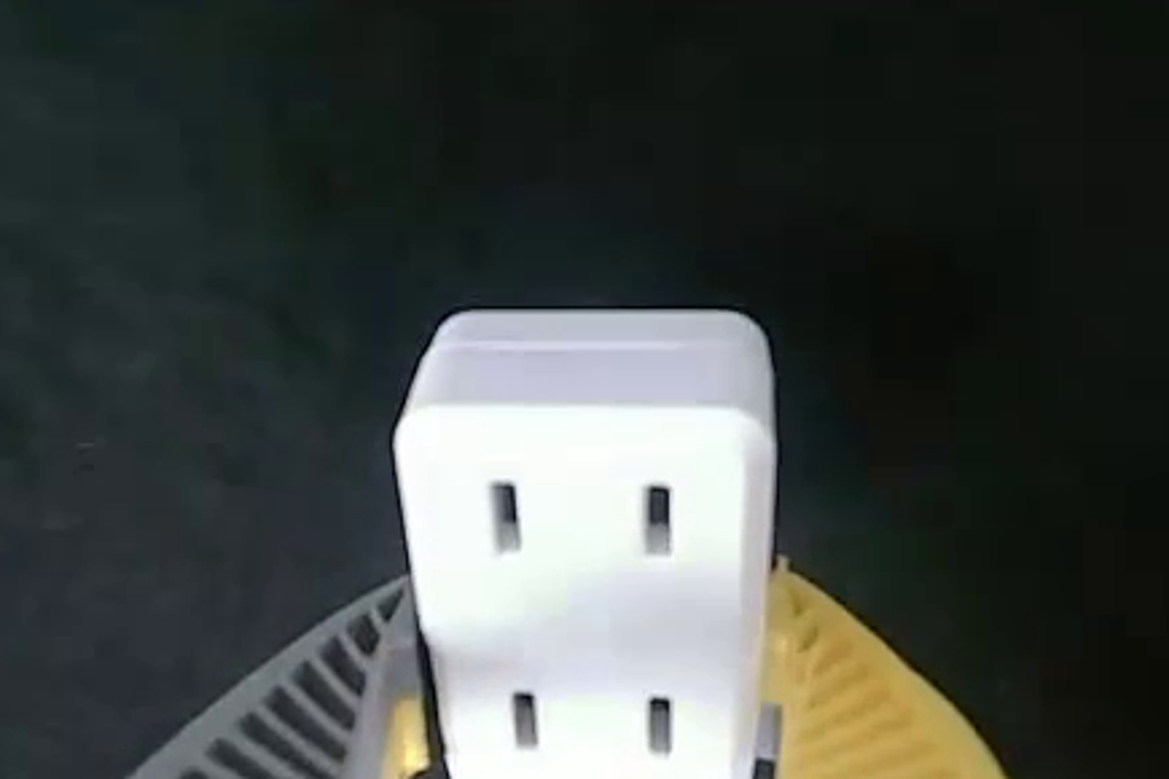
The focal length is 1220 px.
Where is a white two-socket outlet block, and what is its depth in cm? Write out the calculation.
Location: (587, 522)
Opposite edges: (412, 582), (767, 582)
Size in pixels = 767 − 412 = 355 px
True size ≈ 3.2 cm
Distance from the camera = focal length × true size / size in pixels = 1220 × 3.2 / 355 = 11.0 cm
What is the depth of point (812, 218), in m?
0.13
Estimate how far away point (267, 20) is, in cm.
13.1
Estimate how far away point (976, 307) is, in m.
0.13
